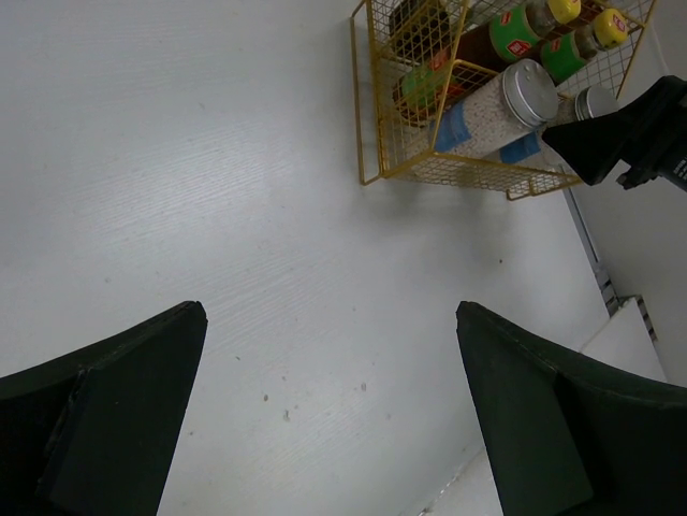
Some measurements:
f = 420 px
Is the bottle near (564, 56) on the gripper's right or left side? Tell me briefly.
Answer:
Right, as far as I can tell.
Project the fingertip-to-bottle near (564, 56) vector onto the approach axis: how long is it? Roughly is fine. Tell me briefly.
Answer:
About 32 cm, forward only.
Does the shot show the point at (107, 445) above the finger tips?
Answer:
No.
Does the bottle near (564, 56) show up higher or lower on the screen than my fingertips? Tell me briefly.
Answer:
The bottle near (564, 56) is higher in the 2D image.
